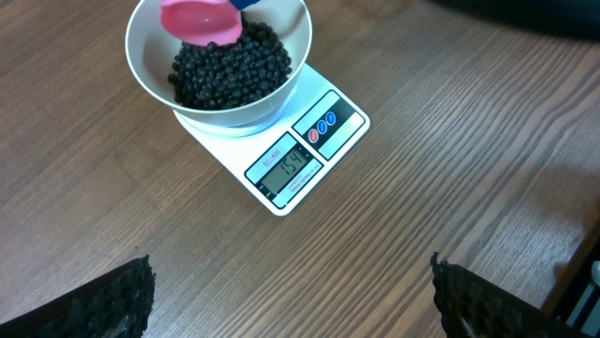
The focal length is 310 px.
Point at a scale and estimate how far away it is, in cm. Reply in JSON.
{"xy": [279, 153], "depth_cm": 32.5}
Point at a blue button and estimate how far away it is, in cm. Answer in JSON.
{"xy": [322, 126], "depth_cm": 33.6}
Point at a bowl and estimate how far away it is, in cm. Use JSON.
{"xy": [153, 46], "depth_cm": 29.9}
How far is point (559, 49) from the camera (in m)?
0.399
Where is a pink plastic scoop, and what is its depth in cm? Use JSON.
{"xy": [202, 22], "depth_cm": 28.4}
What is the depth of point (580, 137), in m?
0.361
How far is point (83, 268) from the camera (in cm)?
30.7
